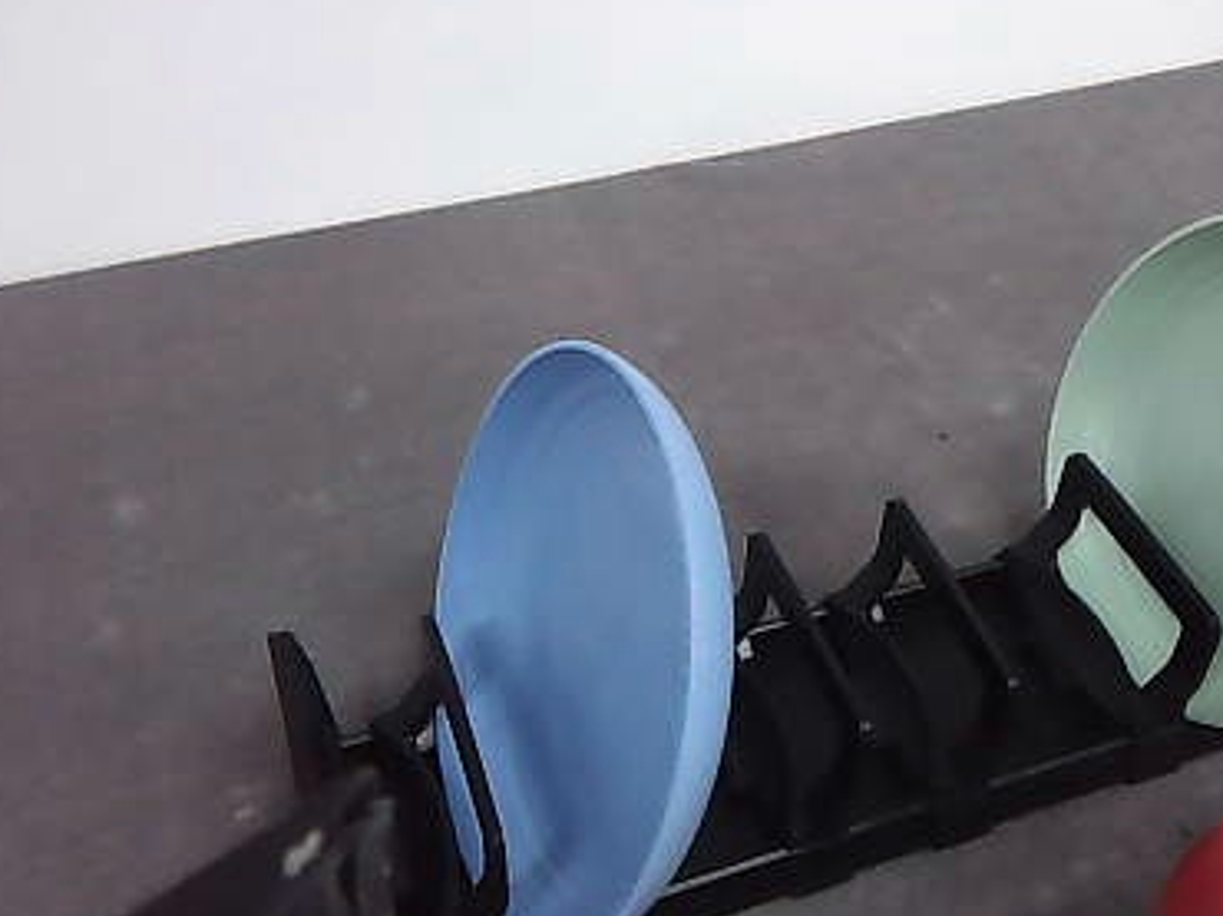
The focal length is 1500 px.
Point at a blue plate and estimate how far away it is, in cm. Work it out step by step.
Pixel: (586, 570)
Edges: (532, 355), (651, 901)
Size in pixels = sqrt((651 - 532)^2 + (901 - 355)^2) = 559 px
Actual size ≈ 19.0 cm
Distance = focal length * actual size / size in pixels = 1500 * 19.0 / 559 = 51.0 cm
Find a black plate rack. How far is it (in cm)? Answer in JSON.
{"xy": [917, 706], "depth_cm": 57.6}
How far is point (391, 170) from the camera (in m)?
0.84
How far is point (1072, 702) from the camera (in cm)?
59.9
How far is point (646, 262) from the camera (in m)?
0.83
